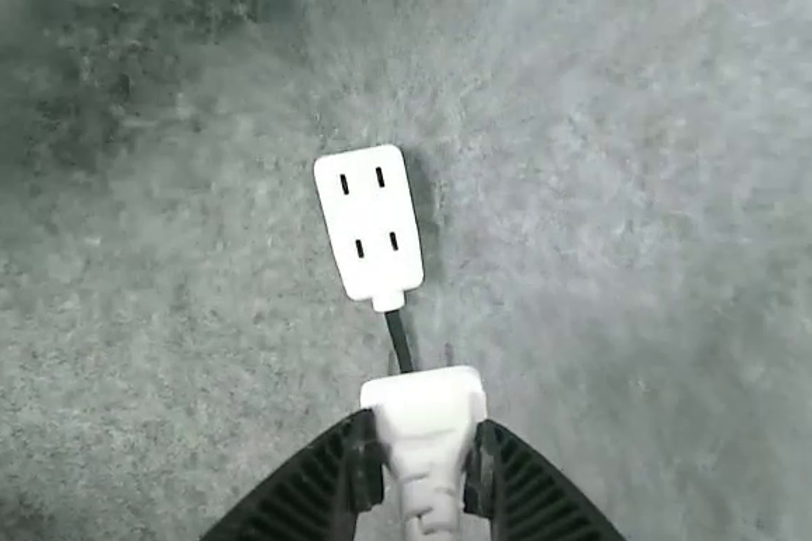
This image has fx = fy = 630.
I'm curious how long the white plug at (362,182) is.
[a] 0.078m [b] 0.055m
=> [b] 0.055m
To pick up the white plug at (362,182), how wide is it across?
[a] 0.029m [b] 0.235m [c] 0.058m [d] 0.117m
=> [a] 0.029m
